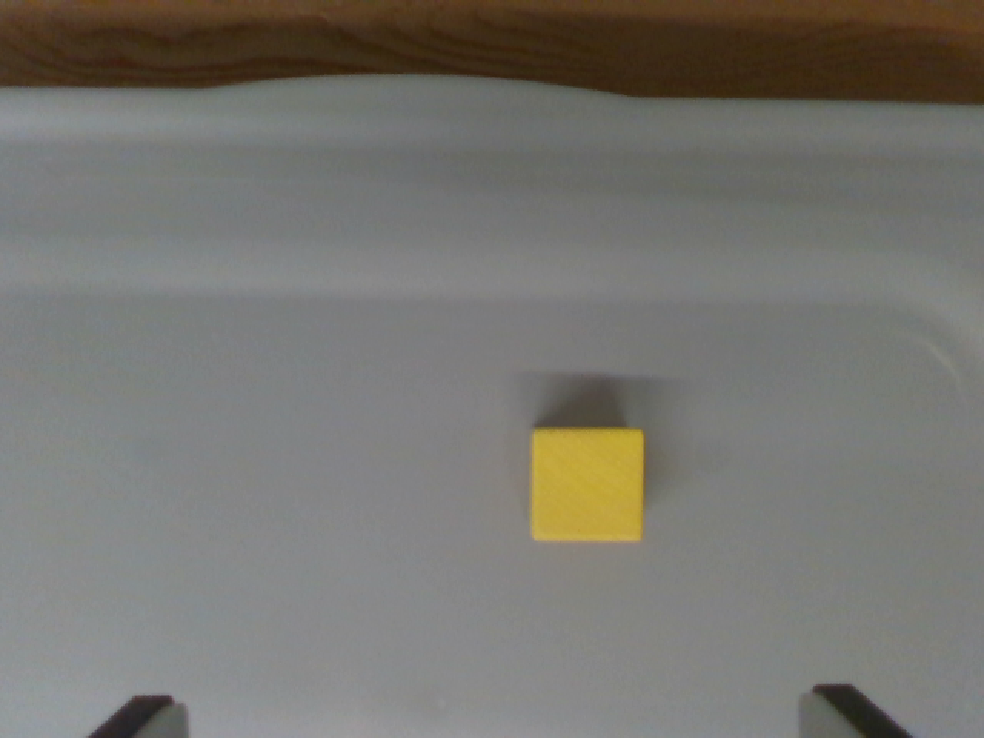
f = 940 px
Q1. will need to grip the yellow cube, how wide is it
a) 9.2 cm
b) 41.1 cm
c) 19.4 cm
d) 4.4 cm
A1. d)

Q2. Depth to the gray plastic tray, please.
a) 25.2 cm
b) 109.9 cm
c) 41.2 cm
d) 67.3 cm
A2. c)

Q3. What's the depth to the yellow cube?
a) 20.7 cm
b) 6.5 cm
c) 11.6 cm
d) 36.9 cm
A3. d)

